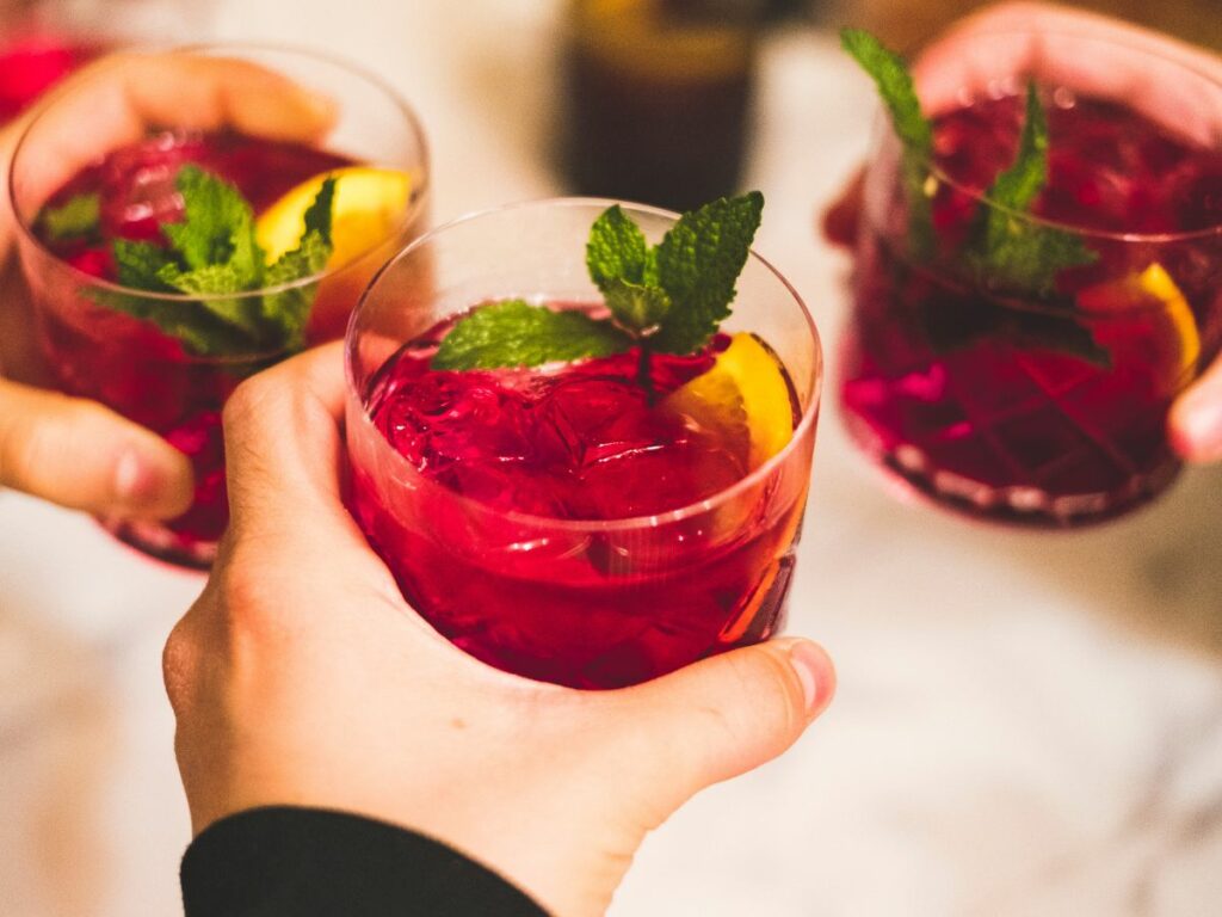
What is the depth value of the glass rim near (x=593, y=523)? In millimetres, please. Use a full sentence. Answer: In this image, the depth of the glass rim near (x=593, y=523) is roughly 295 mm.
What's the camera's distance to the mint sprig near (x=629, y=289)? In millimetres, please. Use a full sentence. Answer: Relative to the camera, the mint sprig near (x=629, y=289) sits at a depth of 325 mm.
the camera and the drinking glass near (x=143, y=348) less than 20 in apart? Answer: yes
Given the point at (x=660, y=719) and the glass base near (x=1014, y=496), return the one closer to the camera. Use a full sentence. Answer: Of the point at (x=660, y=719) and the glass base near (x=1014, y=496), the camera is closer to the point at (x=660, y=719).
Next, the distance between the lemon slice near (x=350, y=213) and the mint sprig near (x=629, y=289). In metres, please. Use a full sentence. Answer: Measured in 3D, the distance from the lemon slice near (x=350, y=213) to the mint sprig near (x=629, y=289) is 0.086 m.
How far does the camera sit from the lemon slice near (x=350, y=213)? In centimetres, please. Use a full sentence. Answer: The distance between the lens and the lemon slice near (x=350, y=213) is 38.5 cm.
